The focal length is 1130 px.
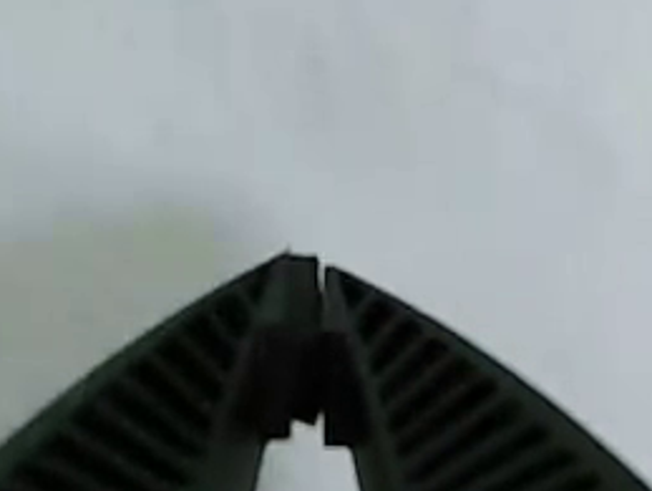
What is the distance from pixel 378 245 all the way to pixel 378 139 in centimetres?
1.3

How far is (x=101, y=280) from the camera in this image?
14.4 cm

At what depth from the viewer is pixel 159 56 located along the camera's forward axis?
0.146 m

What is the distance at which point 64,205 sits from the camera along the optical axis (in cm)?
14.5

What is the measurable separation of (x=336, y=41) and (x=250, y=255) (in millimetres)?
29

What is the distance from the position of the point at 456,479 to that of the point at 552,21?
69 mm

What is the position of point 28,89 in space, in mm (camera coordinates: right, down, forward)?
(-38, -20, 147)

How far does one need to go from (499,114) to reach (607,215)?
0.018 metres

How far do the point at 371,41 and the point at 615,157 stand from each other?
34 mm

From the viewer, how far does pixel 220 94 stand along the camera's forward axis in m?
0.145

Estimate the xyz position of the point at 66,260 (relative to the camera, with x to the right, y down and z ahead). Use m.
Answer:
(-0.032, 0.002, 0.145)

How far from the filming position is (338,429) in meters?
0.115

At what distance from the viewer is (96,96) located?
14.6 centimetres

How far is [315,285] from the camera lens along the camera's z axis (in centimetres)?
12.7

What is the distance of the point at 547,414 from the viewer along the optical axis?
10.1 cm

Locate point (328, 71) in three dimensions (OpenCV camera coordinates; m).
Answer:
(0.000, -0.022, 0.144)

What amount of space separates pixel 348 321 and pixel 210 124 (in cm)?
4.1

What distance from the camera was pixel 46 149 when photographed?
14.6 cm
